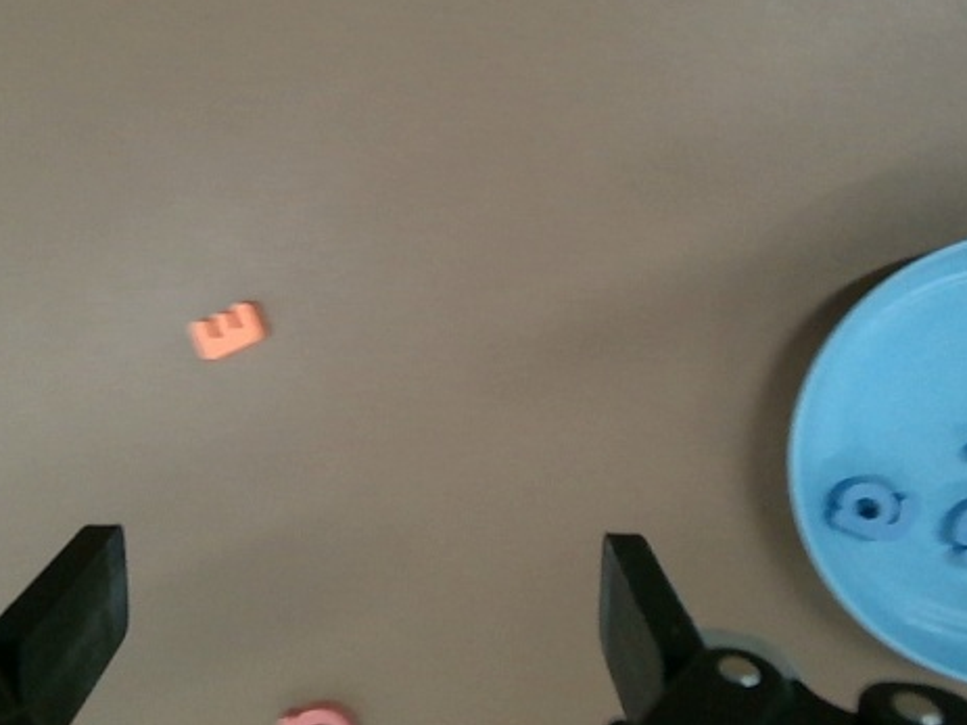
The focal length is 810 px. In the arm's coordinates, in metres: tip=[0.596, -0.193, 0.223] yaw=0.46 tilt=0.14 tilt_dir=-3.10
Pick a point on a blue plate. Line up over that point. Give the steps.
Blue plate: at (936, 414)
Going straight down, the gripper lands at: (456, 379)
Offset right in the picture ~ 0.216 m
Offset up in the picture ~ -0.015 m
Picture right, in the arm's axes = (cos(yaw), sin(yaw)) = (cos(0.46), sin(0.46)) = (0.896, 0.444)
Picture up, in the arm's axes = (-sin(yaw), cos(yaw)) = (-0.444, 0.896)
Move = offset right * picture right + offset up * picture up = 0.216 * (0.896, 0.444) + (-0.015) * (-0.444, 0.896) = (0.200, 0.082) m
Target = tip + move = (0.596, -0.193) + (0.200, 0.082) = (0.796, -0.111) m
Length of the move = sqrt(0.200**2 + 0.082**2) = 0.216 m
Lined up before the move (within 0.02 m)? 0.216 >= 0.02, so no
